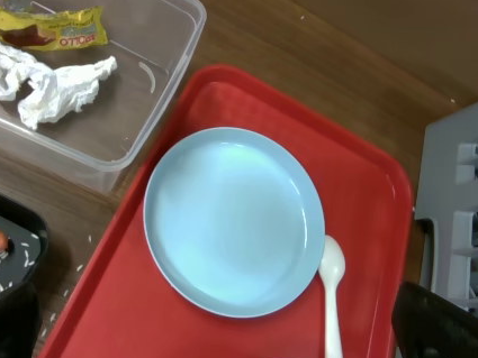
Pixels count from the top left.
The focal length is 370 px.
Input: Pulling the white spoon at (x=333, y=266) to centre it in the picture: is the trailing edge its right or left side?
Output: Right.
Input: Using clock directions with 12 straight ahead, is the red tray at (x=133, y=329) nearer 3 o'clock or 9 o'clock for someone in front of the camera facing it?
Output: 3 o'clock.
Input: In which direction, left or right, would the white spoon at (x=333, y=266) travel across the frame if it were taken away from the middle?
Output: Right.
